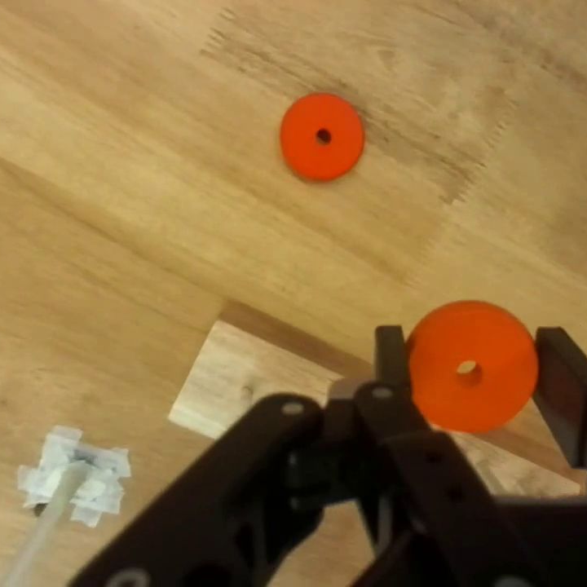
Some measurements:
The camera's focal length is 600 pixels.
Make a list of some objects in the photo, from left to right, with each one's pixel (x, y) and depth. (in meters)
- white stick: [73, 476], 0.282 m
- wooden block: [235, 368], 0.284 m

